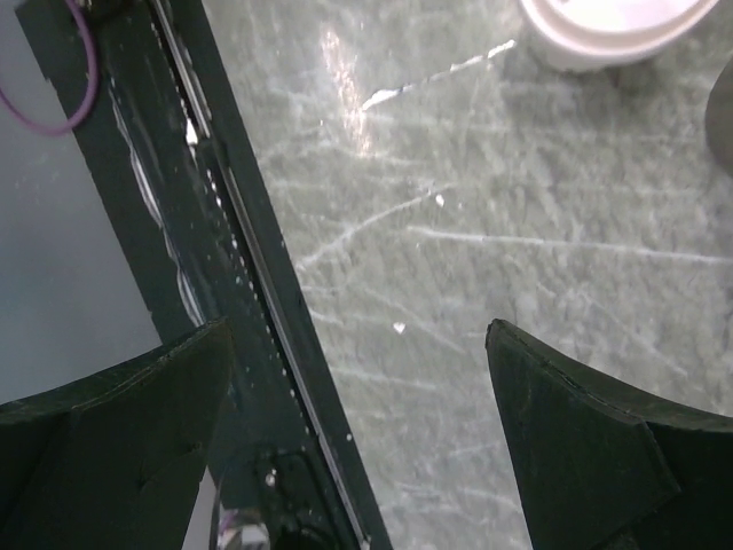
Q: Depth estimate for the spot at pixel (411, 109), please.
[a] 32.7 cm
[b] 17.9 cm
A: [a] 32.7 cm
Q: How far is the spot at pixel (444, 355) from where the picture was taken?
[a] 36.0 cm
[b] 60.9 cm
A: [a] 36.0 cm
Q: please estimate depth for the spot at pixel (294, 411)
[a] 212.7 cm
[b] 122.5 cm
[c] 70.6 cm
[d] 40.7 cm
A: [d] 40.7 cm
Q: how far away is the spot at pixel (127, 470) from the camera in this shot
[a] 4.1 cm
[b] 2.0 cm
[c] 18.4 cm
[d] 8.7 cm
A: [d] 8.7 cm
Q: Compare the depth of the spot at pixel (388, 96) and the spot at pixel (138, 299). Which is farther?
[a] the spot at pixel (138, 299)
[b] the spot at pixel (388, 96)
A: [a] the spot at pixel (138, 299)
